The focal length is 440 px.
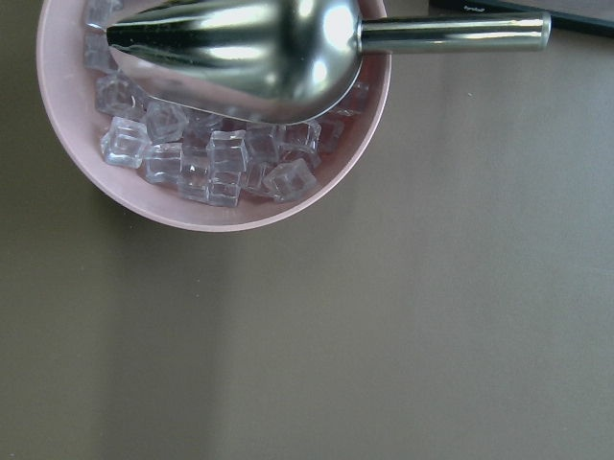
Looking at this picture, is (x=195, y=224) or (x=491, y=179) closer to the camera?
(x=195, y=224)

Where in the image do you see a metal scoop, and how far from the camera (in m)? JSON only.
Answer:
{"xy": [241, 53], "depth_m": 0.241}

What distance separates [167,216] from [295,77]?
0.354 feet

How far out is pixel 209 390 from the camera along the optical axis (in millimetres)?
352

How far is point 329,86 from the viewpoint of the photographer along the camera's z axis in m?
0.247

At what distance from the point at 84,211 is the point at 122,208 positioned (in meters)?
0.029

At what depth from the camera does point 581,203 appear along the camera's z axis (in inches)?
14.12

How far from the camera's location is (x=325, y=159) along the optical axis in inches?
11.64

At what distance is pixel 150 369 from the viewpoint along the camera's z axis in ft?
1.147

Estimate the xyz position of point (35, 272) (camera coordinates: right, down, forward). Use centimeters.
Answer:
(-21.1, 3.4, 34.4)

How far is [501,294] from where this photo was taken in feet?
1.176

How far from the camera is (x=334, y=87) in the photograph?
24.9 cm

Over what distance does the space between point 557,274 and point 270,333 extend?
238 mm

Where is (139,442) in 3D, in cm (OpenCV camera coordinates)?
(-13.4, 17.0, 35.1)

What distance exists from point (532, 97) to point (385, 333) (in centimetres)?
22.3

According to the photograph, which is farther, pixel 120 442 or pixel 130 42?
pixel 120 442

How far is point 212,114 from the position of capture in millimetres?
286

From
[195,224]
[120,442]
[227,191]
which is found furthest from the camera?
[120,442]
